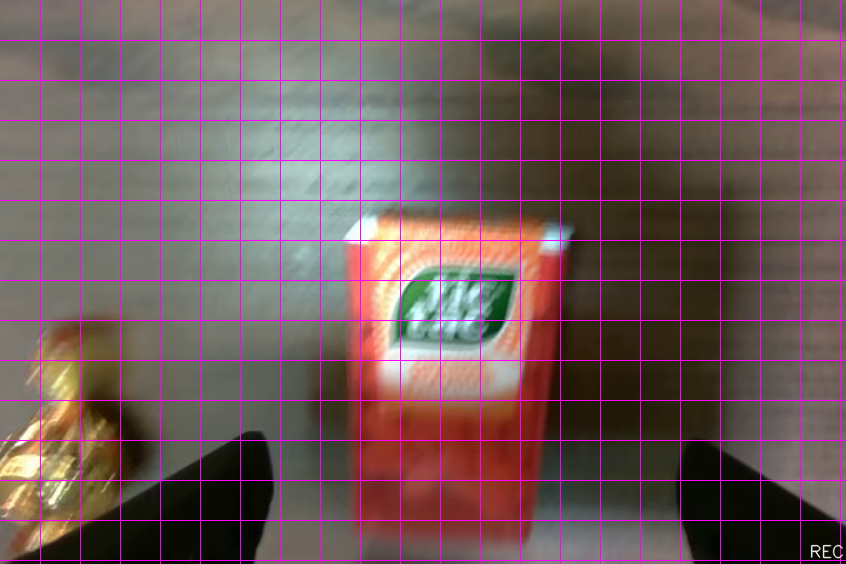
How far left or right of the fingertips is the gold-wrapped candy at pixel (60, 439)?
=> 0.082 m left or so.
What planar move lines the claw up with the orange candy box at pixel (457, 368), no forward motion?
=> 0.002 m left and 0.019 m up should do it.
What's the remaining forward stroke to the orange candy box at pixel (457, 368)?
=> About 0.006 m along the axis.
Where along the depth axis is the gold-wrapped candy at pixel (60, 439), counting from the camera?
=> 0.102 m or so.
